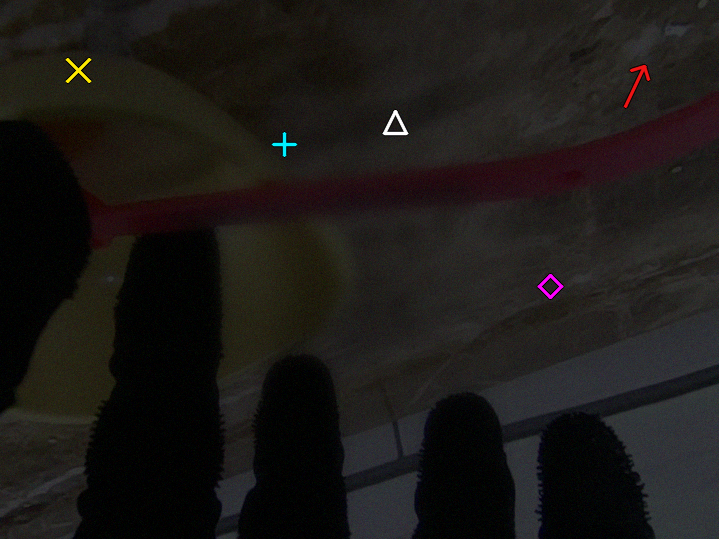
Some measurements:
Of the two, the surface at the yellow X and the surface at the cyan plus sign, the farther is the surface at the cyan plus sign.
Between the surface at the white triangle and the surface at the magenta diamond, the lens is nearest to the surface at the white triangle.
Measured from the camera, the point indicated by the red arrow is 18.8 cm away.
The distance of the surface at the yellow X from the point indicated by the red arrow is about 13.9 cm.
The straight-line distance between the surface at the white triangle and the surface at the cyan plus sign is 2.8 cm.
